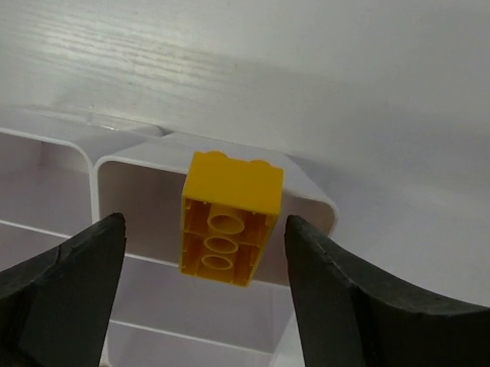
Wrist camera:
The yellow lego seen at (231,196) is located 1.0 inches from the end effector's fingertips.
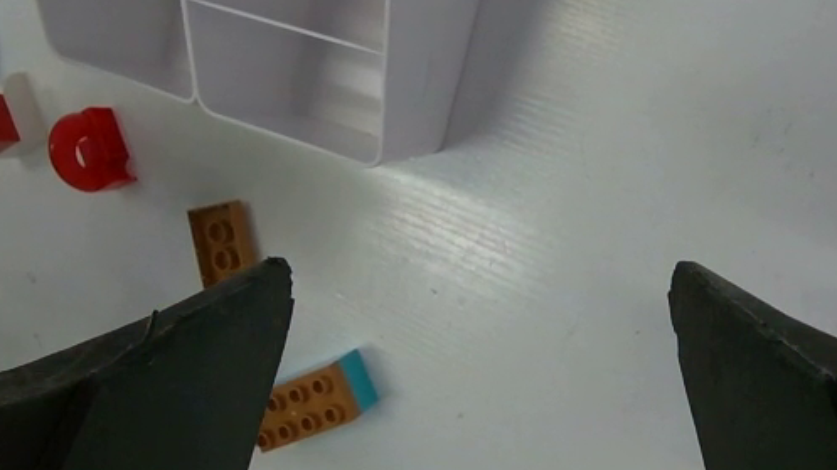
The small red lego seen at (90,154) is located 13.2 inches from the end effector's fingertips.
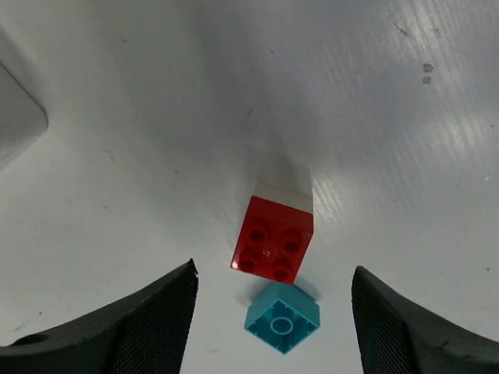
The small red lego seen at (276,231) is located 1.1 inches from the end effector's fingertips.
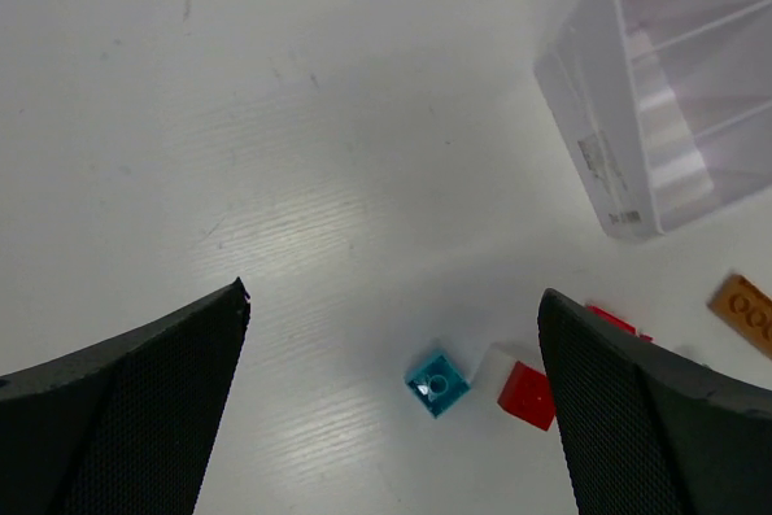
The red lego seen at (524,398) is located 8.3 inches from the end effector's fingertips.
